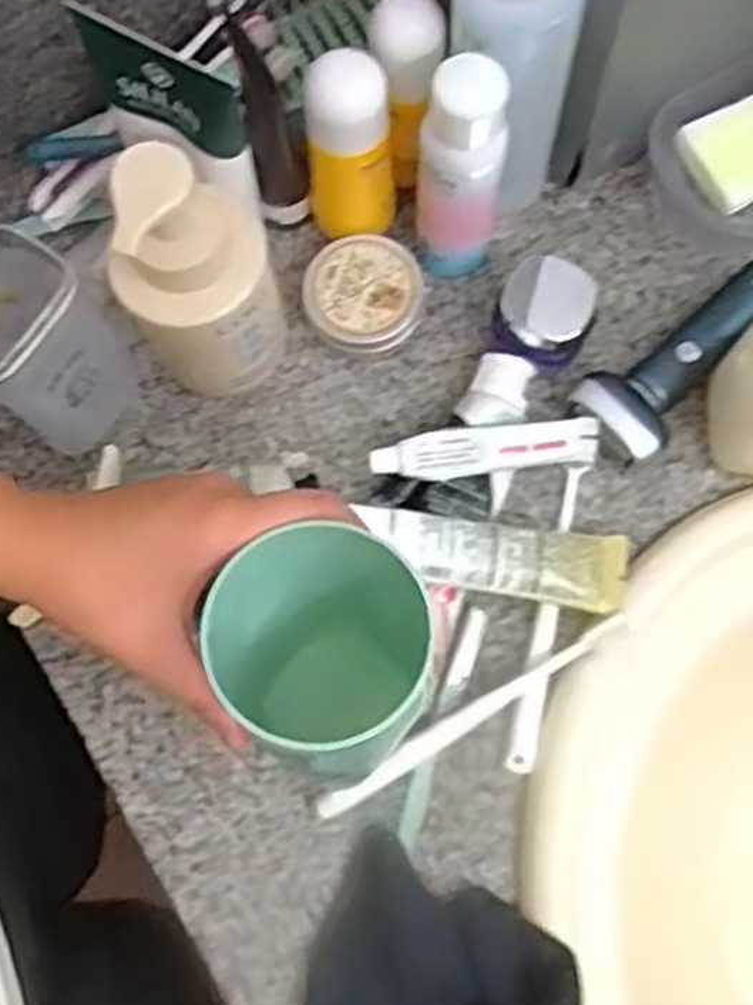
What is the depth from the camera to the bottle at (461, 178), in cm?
55.7
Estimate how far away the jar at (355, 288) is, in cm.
60.5
